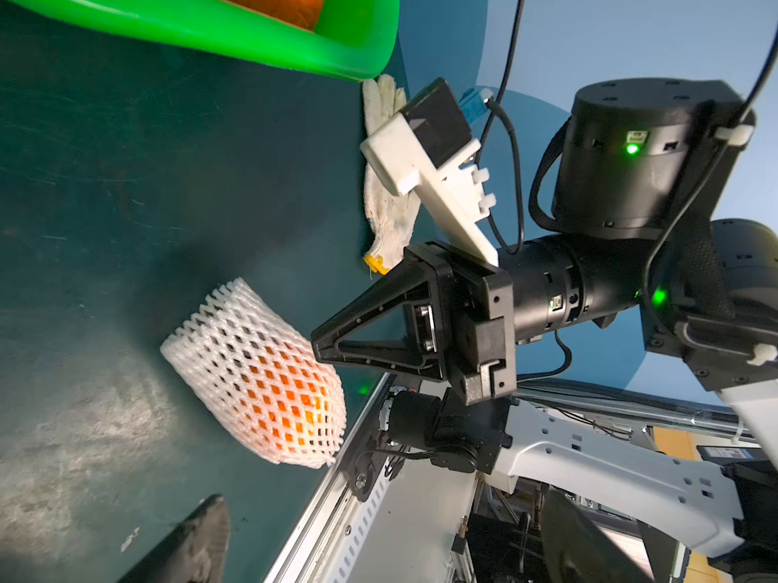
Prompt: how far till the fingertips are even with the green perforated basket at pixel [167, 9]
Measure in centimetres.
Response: approx. 7.2 cm

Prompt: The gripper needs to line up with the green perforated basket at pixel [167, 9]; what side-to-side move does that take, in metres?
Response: left 0.069 m

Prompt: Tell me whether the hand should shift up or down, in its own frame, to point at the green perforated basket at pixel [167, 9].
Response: up

